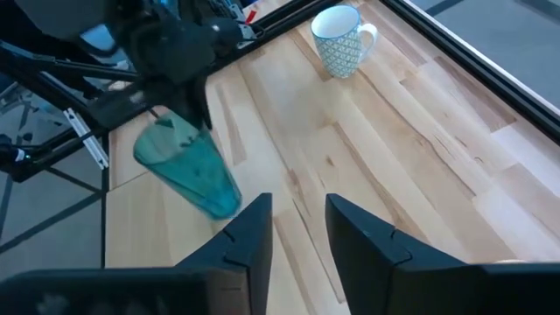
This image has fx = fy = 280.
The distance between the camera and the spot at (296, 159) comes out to 0.51 meters.
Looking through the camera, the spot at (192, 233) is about 0.45 meters away.
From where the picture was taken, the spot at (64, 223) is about 1.82 meters away.
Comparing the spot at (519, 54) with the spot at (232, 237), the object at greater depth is the spot at (519, 54).
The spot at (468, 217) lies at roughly 0.38 meters from the camera.
